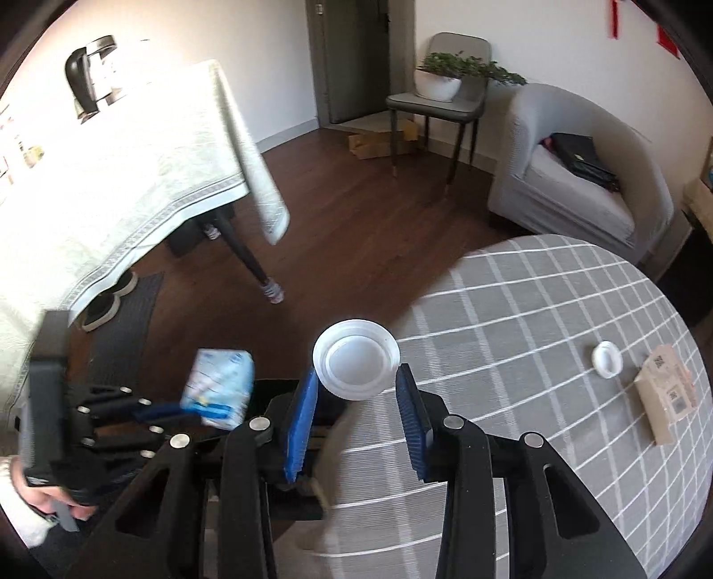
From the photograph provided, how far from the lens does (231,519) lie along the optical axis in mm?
40

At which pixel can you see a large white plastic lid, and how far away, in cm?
(355,364), 12.5 cm

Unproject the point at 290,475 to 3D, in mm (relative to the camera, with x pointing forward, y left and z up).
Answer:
(65, 19, -50)

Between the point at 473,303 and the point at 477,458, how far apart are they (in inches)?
6.09

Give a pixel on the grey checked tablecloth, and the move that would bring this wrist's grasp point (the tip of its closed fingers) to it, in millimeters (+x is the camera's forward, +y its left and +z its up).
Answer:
[535,312], offset (61, -146, 26)

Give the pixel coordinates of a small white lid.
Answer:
(607, 360)

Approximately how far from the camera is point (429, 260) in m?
0.942

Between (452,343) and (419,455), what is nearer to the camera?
(419,455)

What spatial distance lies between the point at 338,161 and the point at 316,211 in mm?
538

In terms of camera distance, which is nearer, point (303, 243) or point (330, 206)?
point (303, 243)

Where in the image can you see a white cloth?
(112, 178)

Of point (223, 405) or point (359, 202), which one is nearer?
point (223, 405)

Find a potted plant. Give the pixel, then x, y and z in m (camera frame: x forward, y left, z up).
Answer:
(441,89), at (0.922, -0.387, 0.950)

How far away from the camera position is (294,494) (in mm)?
489

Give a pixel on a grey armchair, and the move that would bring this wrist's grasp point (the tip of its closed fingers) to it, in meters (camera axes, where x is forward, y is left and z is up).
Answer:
(564, 186), offset (0.533, -0.700, 0.417)

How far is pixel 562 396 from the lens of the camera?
0.146 m

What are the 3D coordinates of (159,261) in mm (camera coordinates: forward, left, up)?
(1063, 945, 187)

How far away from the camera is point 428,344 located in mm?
180

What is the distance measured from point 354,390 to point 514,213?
1.045 meters

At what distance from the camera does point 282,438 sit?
0.074 meters

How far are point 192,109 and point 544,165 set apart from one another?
1.037 meters

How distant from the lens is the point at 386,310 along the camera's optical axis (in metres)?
0.827

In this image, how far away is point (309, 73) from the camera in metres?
1.554
